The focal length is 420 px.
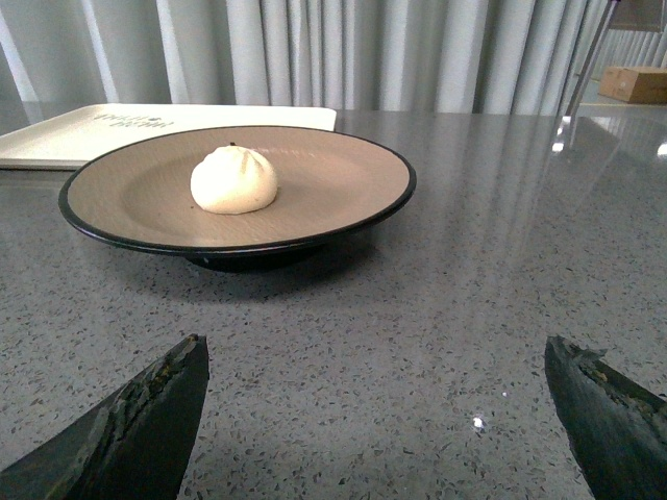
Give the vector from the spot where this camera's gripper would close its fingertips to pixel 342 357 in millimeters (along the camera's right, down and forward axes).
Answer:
(-4, 26, 97)

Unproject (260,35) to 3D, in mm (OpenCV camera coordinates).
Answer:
(-118, -350, 659)

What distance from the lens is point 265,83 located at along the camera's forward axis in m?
0.693

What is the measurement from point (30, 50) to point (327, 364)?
81.1 centimetres

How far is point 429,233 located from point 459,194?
0.299 feet

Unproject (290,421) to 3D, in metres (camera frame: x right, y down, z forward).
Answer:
(-0.018, 0.067, 0.166)

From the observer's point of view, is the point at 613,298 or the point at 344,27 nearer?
the point at 613,298

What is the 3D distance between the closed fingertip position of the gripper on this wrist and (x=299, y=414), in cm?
8.4

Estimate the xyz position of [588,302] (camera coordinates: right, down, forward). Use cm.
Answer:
(14.7, 2.8, 23.9)

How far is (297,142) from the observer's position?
14.24 inches

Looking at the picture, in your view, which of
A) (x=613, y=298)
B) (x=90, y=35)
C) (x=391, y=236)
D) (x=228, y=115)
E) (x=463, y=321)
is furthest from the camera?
(x=90, y=35)

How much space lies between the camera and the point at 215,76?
2.321ft

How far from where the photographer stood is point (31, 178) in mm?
408

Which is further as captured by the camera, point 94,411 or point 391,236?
point 391,236

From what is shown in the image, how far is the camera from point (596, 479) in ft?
0.272

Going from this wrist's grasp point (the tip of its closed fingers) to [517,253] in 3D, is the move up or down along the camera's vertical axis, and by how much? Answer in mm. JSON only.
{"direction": "up", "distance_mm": 23}

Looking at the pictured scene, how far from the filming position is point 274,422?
16.6 cm

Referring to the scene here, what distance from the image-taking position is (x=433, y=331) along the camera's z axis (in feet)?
0.704

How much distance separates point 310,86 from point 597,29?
0.458 meters

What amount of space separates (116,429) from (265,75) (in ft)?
2.312

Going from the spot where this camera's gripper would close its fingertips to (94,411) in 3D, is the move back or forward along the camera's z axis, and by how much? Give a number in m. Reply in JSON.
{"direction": "back", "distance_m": 0.027}

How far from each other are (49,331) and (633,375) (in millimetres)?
286

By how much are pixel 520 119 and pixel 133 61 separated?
64.7cm

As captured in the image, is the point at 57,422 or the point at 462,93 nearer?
the point at 57,422

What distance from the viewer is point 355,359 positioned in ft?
0.643

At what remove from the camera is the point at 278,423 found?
16.5 centimetres

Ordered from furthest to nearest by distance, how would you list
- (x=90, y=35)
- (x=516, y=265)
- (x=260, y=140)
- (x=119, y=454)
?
(x=90, y=35) > (x=260, y=140) > (x=516, y=265) > (x=119, y=454)
